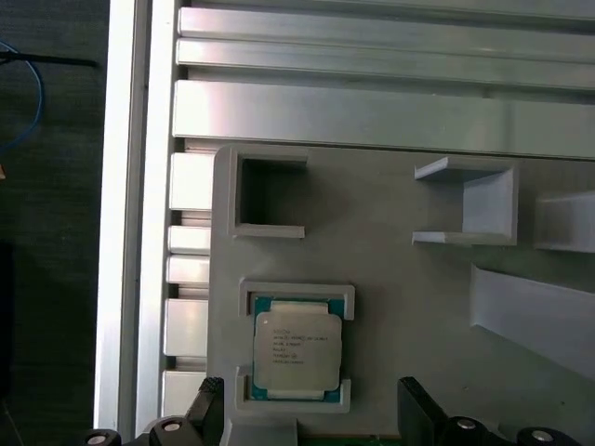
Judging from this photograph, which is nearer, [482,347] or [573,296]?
[573,296]

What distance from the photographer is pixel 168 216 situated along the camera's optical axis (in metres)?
0.20

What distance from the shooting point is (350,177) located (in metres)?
0.20

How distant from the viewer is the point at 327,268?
19.6 cm

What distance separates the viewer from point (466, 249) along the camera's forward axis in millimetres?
199

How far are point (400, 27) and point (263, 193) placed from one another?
0.12 m

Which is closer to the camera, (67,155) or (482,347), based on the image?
(482,347)

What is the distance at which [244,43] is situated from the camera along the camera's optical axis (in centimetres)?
20.0

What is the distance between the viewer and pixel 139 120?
202mm

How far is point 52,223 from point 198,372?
1.05 metres

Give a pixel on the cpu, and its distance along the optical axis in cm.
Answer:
(297, 349), 18.0 cm

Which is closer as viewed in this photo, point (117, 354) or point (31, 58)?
point (117, 354)

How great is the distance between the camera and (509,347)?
201mm

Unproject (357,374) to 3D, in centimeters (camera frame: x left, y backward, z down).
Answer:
(-3.2, -19.8, 7.9)

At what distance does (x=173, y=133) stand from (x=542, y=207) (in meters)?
0.20

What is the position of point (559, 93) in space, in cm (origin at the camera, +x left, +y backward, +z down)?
(-14.9, -20.7, -7.7)

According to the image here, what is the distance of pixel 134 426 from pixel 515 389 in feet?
0.70

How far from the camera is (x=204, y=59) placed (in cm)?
20.0
